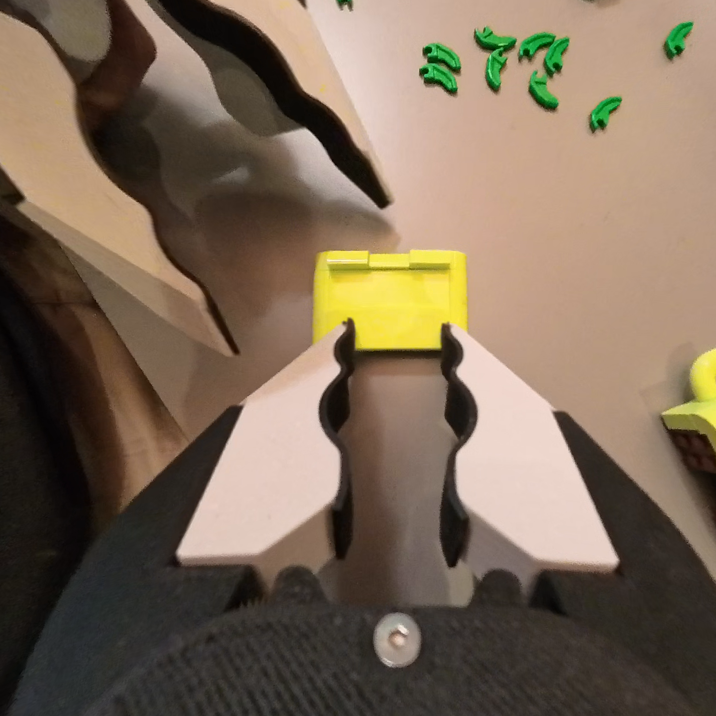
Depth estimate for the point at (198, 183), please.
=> 0.188 metres.
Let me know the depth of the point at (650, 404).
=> 0.150 metres.
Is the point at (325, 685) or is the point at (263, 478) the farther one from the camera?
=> The point at (263, 478).
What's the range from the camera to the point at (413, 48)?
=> 0.185 metres.
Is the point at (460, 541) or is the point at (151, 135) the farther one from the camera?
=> The point at (151, 135).
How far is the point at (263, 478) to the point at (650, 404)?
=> 0.154 metres.
